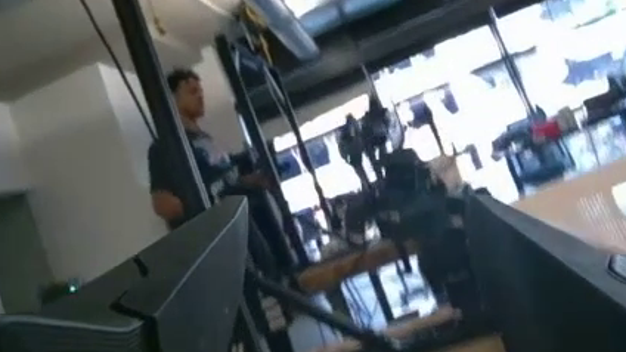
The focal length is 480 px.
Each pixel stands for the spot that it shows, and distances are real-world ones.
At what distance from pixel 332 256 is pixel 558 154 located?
3112 mm

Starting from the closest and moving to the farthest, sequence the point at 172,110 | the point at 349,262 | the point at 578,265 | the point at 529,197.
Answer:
the point at 578,265 < the point at 529,197 < the point at 172,110 < the point at 349,262

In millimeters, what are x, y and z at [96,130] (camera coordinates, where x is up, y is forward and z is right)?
(364, 3861, -1729)

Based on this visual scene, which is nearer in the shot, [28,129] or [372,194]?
[372,194]

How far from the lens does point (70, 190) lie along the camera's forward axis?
3.875 m

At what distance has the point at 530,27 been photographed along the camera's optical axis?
4433 millimetres

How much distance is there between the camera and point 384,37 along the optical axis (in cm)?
474.7

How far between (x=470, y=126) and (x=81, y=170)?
3.443m

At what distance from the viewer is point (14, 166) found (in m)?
3.932

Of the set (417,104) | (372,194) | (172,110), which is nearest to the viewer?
(372,194)

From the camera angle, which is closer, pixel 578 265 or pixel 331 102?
pixel 578 265

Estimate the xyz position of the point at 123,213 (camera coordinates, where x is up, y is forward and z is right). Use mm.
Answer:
(-286, 3776, -1466)

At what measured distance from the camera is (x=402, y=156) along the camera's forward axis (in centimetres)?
68.9

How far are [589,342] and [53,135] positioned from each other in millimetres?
4431

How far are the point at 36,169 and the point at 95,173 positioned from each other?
540mm

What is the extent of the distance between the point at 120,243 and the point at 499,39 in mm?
3826

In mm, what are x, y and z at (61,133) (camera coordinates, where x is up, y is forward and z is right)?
(344, 3916, -2041)

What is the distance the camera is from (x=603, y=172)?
0.469 m

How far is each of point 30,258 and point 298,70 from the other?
290.5cm

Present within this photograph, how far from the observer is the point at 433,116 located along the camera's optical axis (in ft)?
15.181

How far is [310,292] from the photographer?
186.0 centimetres

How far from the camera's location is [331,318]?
810mm

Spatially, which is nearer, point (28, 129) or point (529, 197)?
point (529, 197)
